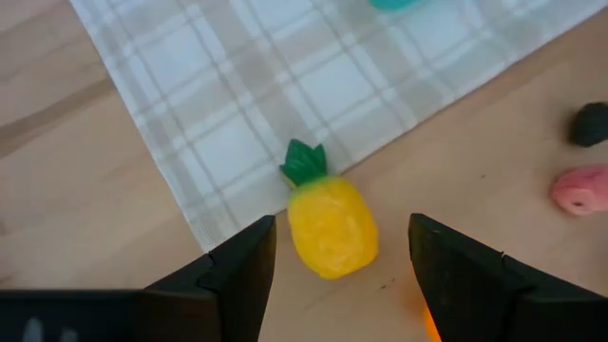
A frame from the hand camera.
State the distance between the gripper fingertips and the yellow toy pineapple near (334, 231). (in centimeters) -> 5.0
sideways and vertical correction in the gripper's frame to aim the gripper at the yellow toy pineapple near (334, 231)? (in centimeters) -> right: 0.4, then down: 2.6
